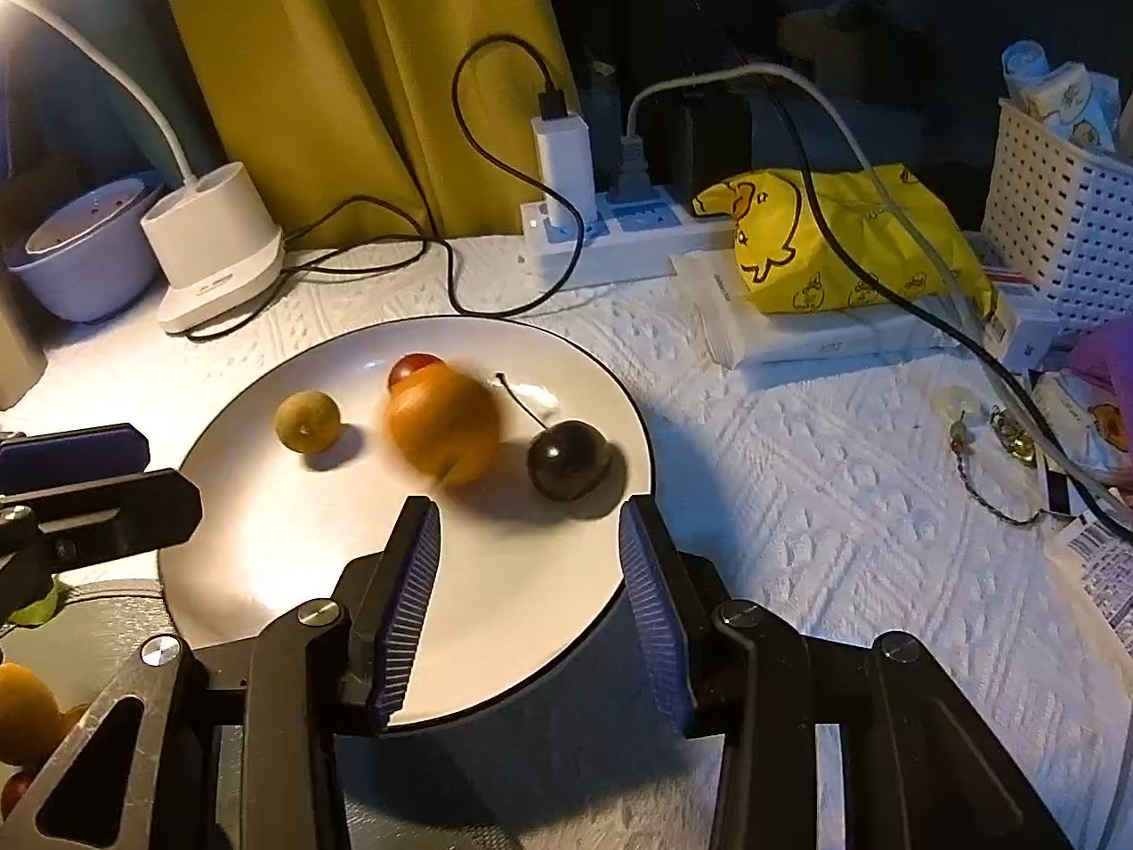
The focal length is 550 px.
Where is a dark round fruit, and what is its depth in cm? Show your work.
Position in the image: (568, 460)
Edge pixels: (531, 479), (606, 441)
Apparent span = sqrt((606 - 531)^2 + (479 - 441)^2) = 84 px
Actual span ≈ 2.8 cm
Distance = focal length * actual span / apparent span = 550 * 2.8 / 84 = 18.3 cm
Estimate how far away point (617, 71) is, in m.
0.333
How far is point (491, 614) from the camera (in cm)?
15.7
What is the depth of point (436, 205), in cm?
36.4
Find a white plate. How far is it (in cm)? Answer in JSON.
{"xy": [528, 577], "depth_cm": 16.6}
